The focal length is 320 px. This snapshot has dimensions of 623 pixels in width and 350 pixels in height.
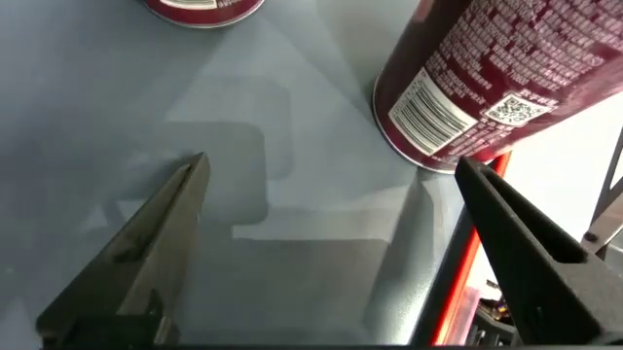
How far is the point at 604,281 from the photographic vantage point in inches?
2.79

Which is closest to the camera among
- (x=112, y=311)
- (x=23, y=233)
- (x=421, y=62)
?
(x=112, y=311)

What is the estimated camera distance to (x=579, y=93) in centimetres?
7.6

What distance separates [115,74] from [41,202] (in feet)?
0.207

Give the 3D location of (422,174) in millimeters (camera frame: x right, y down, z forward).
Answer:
(52, -2, 143)

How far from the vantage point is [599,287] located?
0.069 meters

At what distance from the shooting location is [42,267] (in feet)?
0.394

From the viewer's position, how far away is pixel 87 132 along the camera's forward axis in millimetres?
136

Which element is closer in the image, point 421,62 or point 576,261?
point 576,261

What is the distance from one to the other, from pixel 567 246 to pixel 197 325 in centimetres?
12.2

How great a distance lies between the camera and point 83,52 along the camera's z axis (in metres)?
0.146

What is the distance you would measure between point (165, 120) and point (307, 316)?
0.103 m

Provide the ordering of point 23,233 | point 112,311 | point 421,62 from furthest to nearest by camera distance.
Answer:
point 23,233, point 421,62, point 112,311

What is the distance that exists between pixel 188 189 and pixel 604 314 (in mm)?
112

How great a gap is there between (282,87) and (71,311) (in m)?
0.116

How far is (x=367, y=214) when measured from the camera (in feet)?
0.446

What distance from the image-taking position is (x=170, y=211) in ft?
0.308

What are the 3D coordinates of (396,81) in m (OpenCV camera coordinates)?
(0.033, -0.037, 0.119)

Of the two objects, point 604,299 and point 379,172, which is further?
point 379,172

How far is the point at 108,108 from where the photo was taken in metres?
0.140

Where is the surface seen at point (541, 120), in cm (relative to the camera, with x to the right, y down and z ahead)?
(6.7, -1.7, 8.9)

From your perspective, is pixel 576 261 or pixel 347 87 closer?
pixel 576 261

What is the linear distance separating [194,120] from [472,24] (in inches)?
4.42
